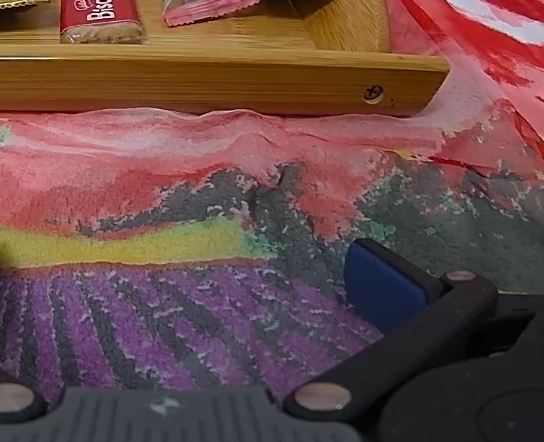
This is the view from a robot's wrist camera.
### What's the range from the camera to point 320,288?
The camera is 6.3 inches from point 320,288.

### Looking at this photo, what's the depth of the snack tray at pixel 43,81?
Maybe 6.9 inches.

### Tell me the distance between the camera and point 364,364.
Somewhere near 2.8 inches.

### How far is point 97,259 from where the picture was taken?
Maybe 6.0 inches.

### What depth would a depth sensor at the camera report for point 424,264?
Depth: 6.7 inches.

### In this image, which is closer: point 300,378 or point 166,70?
Point 300,378 is nearer.

### How far is point 222,203 from me, looking through this camera?
That's 6.7 inches.

### Q: distance between point 364,364 and the snack tray at pixel 43,81?
My estimate is 6.1 inches.

